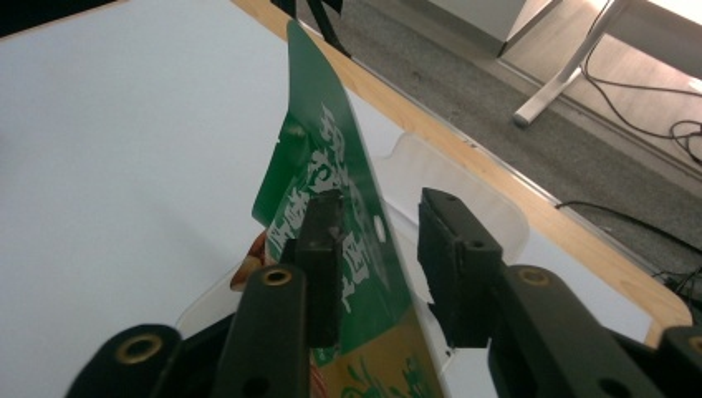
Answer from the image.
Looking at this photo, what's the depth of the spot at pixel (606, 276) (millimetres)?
366
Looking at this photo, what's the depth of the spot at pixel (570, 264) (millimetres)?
362
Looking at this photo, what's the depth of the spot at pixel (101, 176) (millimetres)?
343
